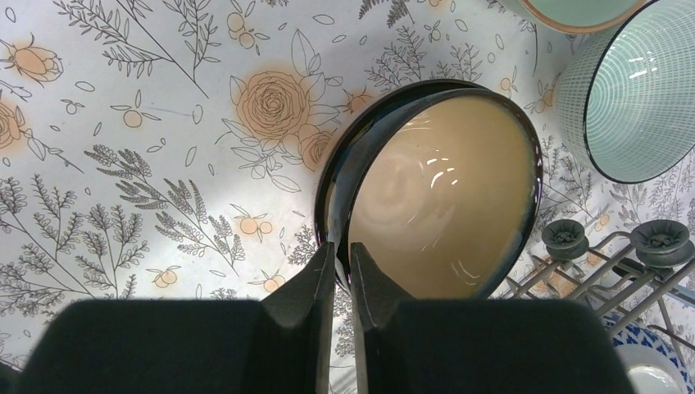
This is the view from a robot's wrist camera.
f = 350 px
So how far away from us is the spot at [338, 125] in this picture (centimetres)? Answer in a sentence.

The range from the camera to the spot at [338, 125] is 22.4 centimetres.

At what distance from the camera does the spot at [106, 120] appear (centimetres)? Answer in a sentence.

The spot at [106, 120] is at a depth of 18.8 centimetres.

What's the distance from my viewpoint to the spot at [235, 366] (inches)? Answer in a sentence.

The camera is separated from the spot at [235, 366] by 1.5 inches.

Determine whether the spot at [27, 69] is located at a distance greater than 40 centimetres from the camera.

No

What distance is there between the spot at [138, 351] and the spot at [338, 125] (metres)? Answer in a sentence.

The Euclidean distance from the spot at [138, 351] to the spot at [338, 125] measures 0.203 metres.

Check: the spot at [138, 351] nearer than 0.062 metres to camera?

Yes

